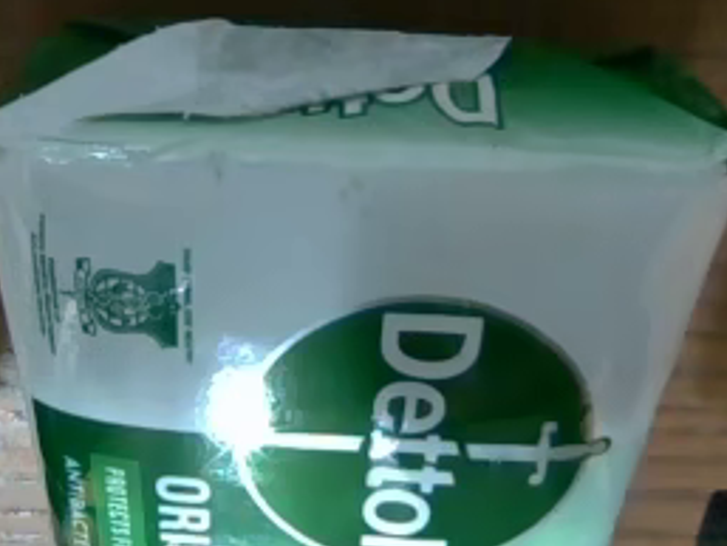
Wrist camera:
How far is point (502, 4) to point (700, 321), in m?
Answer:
0.044 metres
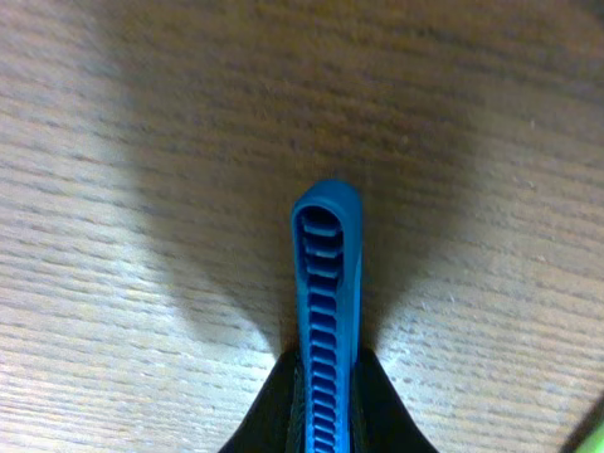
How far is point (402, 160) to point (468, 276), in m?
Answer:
0.030 metres
